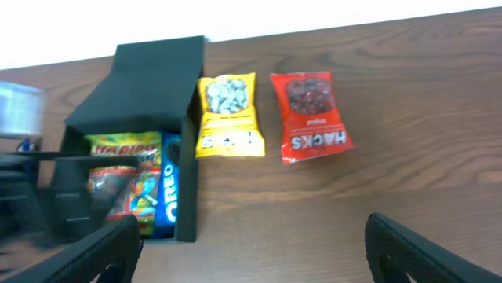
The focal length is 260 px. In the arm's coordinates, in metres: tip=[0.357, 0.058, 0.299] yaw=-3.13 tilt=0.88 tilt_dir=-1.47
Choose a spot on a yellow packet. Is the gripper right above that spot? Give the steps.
Yellow packet: pixel (230, 137)
Spot straight below the gripper: (271, 254)
Offset right in the picture ≈ -0.062 m
Offset up in the picture ≈ 0.178 m
Picture right, in the arm's axes = (cos(yaw), sin(yaw)) = (cos(-3.13), sin(-3.13)) = (-1.000, -0.012)
Picture up, in the arm's axes = (-sin(yaw), cos(yaw)) = (0.012, -1.000)
Move = offset right × picture right + offset up × picture up = -0.062 × (-1.000, -0.012) + 0.178 × (0.012, -1.000) = (0.064, -0.177) m
New position = tip + move = (0.357, 0.058) + (0.064, -0.177) = (0.421, -0.119) m
Length of the move = √(0.064² + (-0.177)²) = 0.188 m
Lined up (within 0.02 m)? 0.188 ≥ 0.02, so no
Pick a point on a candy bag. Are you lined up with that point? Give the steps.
Candy bag: pixel (316, 137)
Spot straight below the gripper: (271, 254)
Offset right in the picture ≈ 0.079 m
Offset up in the picture ≈ 0.174 m
Picture right, in the arm's axes = (cos(yaw), sin(yaw)) = (cos(-3.13), sin(-3.13)) = (-1.000, -0.012)
Picture up, in the arm's axes = (-sin(yaw), cos(yaw)) = (0.012, -1.000)
Move = offset right × picture right + offset up × picture up = 0.079 × (-1.000, -0.012) + 0.174 × (0.012, -1.000) = (-0.077, -0.175) m
New position = tip + move = (0.357, 0.058) + (-0.077, -0.175) = (0.280, -0.117) m
Length of the move = √((-0.077)² + (-0.175)²) = 0.191 m
Lined up (within 0.02 m)? 0.191 ≥ 0.02, so no
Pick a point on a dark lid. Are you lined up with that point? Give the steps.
Dark lid: pixel (138, 101)
Spot straight below the gripper: (271, 254)
Offset right in the picture ≈ -0.214 m
Offset up in the picture ≈ 0.231 m
Picture right, in the arm's axes = (cos(yaw), sin(yaw)) = (cos(-3.13), sin(-3.13)) = (-1.000, -0.012)
Picture up, in the arm's axes = (-sin(yaw), cos(yaw)) = (0.012, -1.000)
Move = offset right × picture right + offset up × picture up = -0.214 × (-1.000, -0.012) + 0.231 × (0.012, -1.000) = (0.217, -0.228) m
New position = tip + move = (0.357, 0.058) + (0.217, -0.228) = (0.574, -0.170) m
Length of the move = √(0.217² + (-0.228)²) = 0.315 m
Lined up (within 0.02 m)? 0.315 ≥ 0.02, so no
